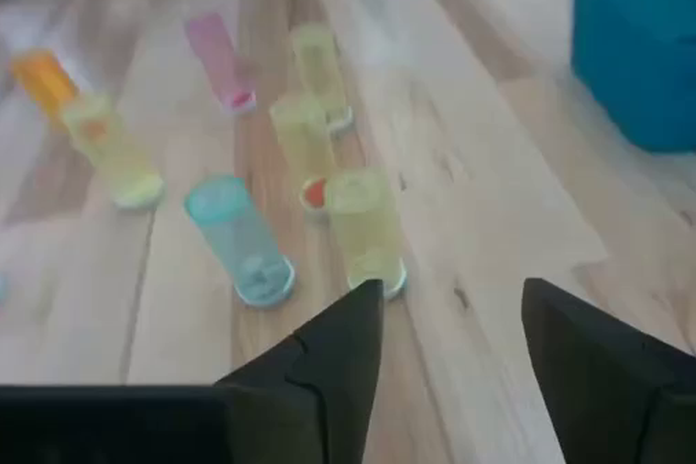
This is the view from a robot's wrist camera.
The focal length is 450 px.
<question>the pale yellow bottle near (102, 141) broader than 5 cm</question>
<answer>no</answer>
